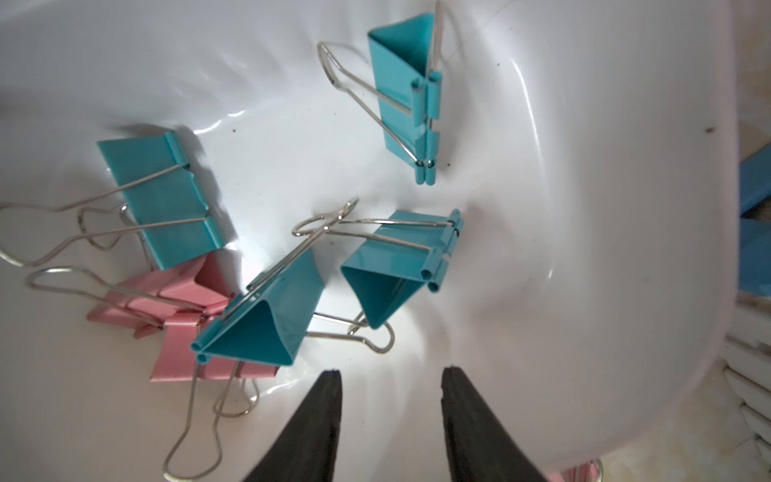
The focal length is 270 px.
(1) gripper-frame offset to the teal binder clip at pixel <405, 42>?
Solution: Right by 0.2in, up by 4.0in, forward by 1.3in
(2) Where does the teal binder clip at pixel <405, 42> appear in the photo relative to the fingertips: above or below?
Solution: Above
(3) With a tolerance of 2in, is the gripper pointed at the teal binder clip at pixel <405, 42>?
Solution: Nope
